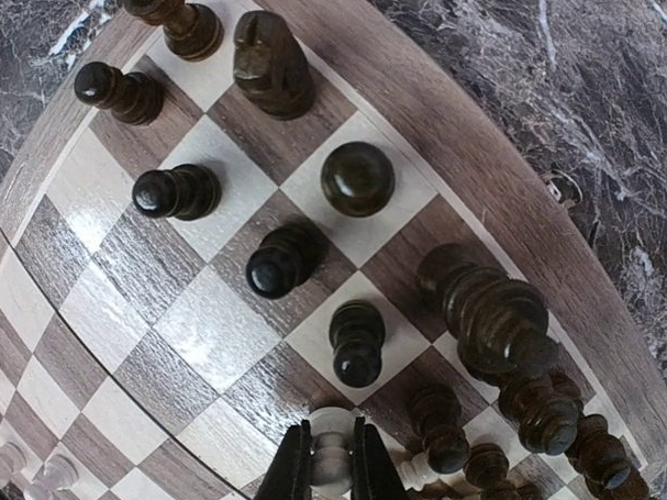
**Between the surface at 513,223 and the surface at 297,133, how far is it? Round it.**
6 cm

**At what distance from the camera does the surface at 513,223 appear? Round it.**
10 cm

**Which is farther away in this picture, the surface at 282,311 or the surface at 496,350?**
The surface at 282,311

